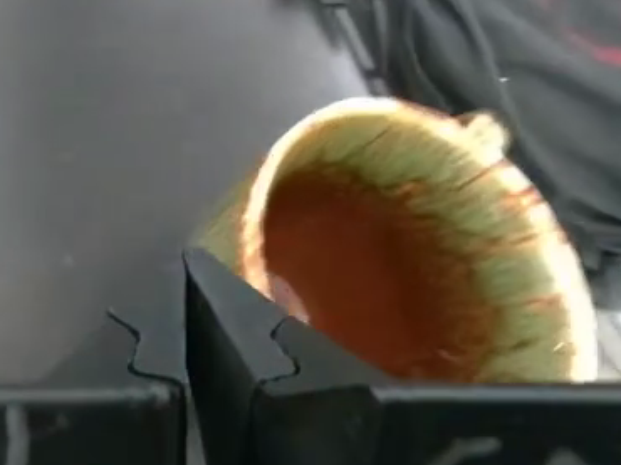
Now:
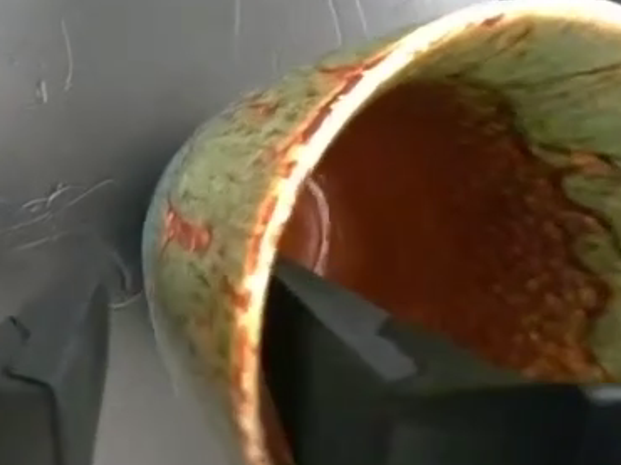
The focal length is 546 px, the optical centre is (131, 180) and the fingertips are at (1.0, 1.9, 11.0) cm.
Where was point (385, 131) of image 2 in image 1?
[302, 218]
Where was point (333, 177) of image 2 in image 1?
[287, 262]
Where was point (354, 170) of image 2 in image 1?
[299, 252]
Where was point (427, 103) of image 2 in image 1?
[311, 189]
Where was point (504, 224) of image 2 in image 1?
[397, 247]
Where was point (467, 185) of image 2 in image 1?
[364, 231]
